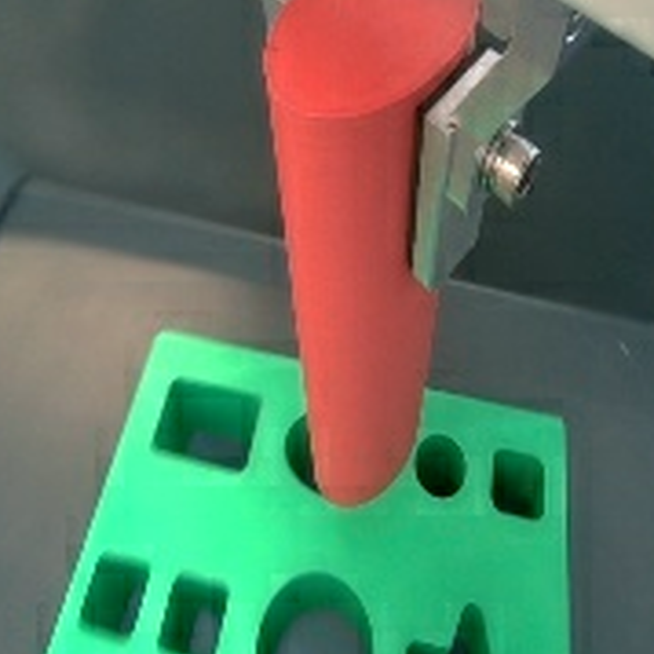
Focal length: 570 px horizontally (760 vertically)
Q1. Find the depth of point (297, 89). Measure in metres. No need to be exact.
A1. 0.10 m.

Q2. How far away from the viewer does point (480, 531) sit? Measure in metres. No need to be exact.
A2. 0.27 m.

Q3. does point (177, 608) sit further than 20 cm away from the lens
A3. Yep.

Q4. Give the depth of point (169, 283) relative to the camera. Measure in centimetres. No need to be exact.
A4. 41 cm.

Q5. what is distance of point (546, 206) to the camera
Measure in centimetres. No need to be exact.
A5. 35 cm.

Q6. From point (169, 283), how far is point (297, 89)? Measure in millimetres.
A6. 324 mm.

